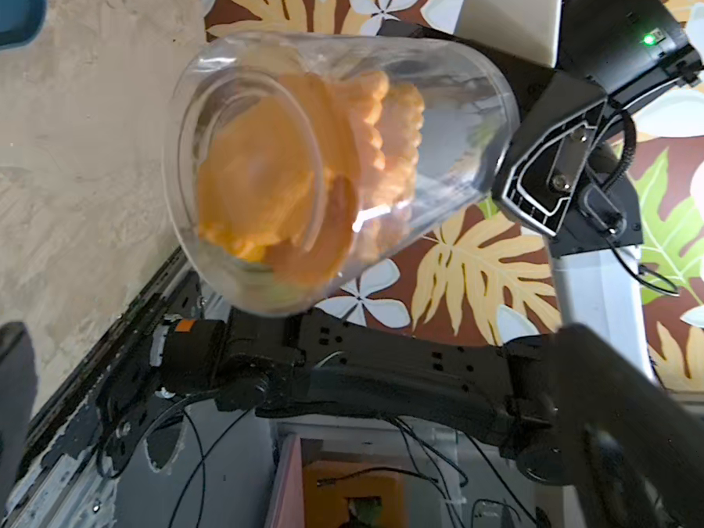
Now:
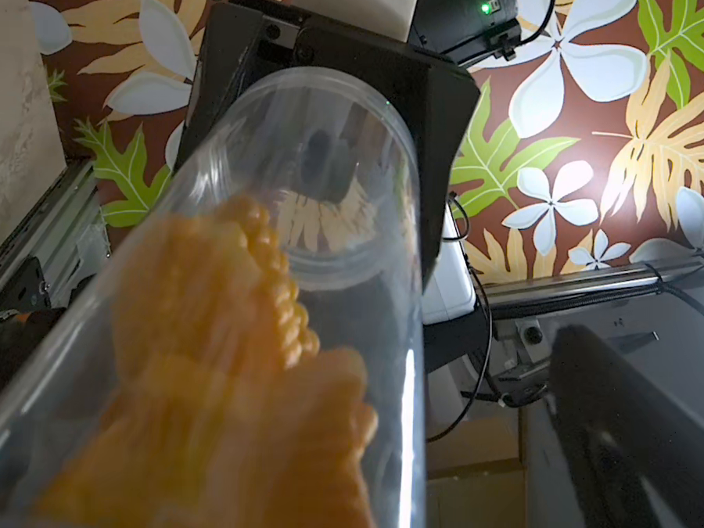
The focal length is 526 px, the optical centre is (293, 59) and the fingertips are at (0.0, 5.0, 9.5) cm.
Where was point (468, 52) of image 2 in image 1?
[635, 91]
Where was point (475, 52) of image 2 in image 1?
[642, 89]
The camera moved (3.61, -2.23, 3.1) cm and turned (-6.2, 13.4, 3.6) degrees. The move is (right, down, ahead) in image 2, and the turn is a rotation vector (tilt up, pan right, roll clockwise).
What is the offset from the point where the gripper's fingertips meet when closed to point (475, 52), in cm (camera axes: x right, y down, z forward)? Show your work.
Match in image 1: (642, 89)
Lens distortion: small
With the camera's turn undone = (642, 89) rotated by (6.2, -13.4, -3.6) degrees = (486, 16)
Disparity in y = 16 − 52 = -36 px
Pixels from centre = 16 − 59 = -43 px
Depth = (focal length × move down − pixels from centre × move ahead) ÷ disparity = (526 × (-2.23) − (-43) × 3.1) ÷ (-36) = (-1172.98 − (-133.3)) ÷ (-36) = -1039.68 ÷ (-36) = 28.9 cm
Right of the camera = (x − centre x) × depth ÷ focal length = (475 − 293) × 28.9 ÷ 526 = 10.0 cm
Down from the camera = (y − centre y) × depth ÷ focal length = (52 − 59) × 28.9 ÷ 526 = -0.4 cm
From the fingertips = (right, down, depth) − fingertips = (10.0, -0.4, 28.9) − (0.0, 5.0, 9.5) = (10.0, -5.4, 19.4) cm
Is that point where the fingertips would close? no
